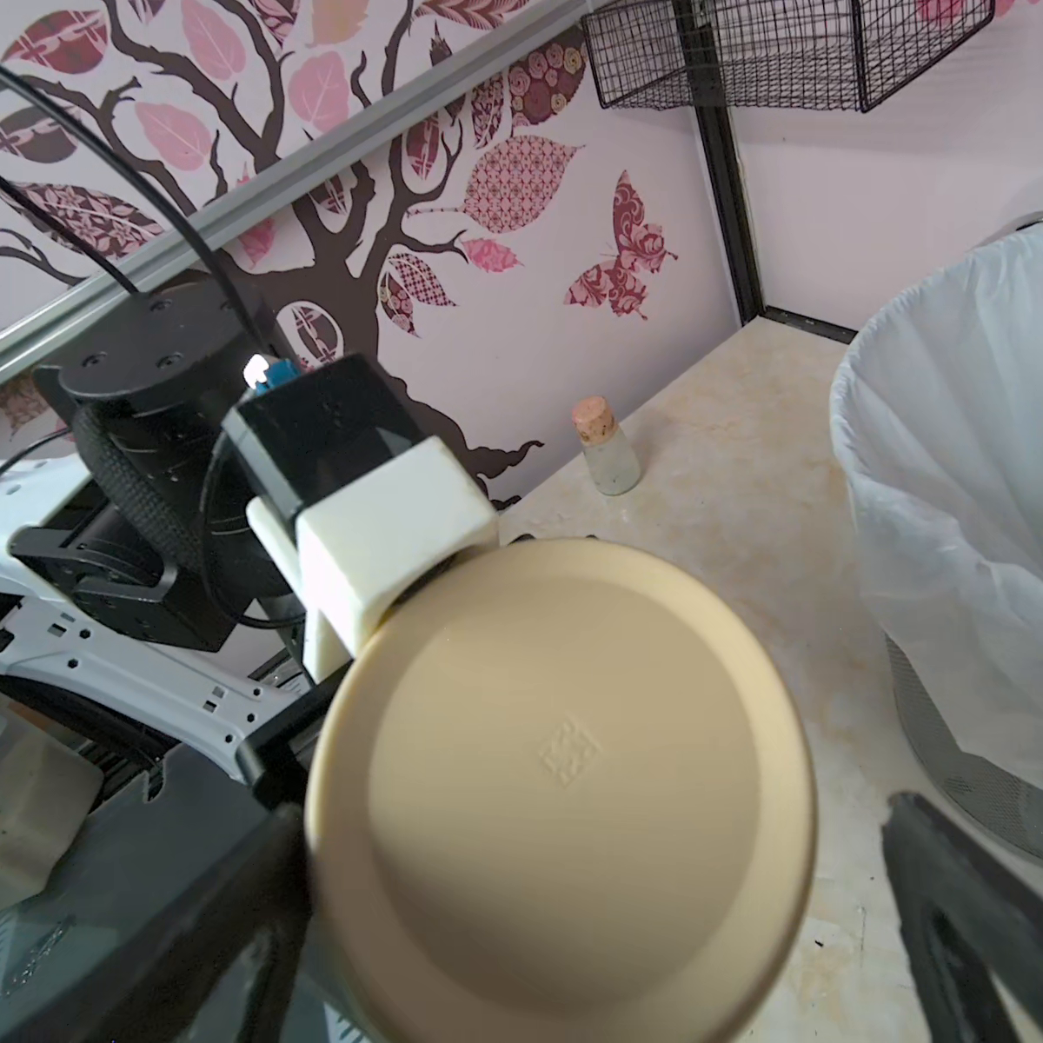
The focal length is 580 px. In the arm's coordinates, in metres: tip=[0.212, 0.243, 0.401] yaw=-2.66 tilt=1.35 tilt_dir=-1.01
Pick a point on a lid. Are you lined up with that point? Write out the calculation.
Lid: at (565, 813)
Spot straight below the gripper: (603, 835)
Offset right in the picture ≈ -0.003 m
Offset up in the picture ≈ -0.001 m
Picture right, in the arm's axes = (cos(yaw), sin(yaw)) = (cos(-2.66), sin(-2.66)) = (-0.886, -0.463)
Picture up, in the arm's axes = (-sin(yaw), cos(yaw)) = (0.463, -0.886)
Move = offset right × picture right + offset up × picture up = -0.003 × (-0.886, -0.463) + (-0.001) × (0.463, -0.886) = (0.002, 0.002) m
New position = tip + move = (0.212, 0.243) + (0.002, 0.002) = (0.214, 0.245) m
Length of the move = √(0.002² + 0.002²) = 0.003 m
Lined up (within 0.02 m)? 0.003 < 0.02, so yes
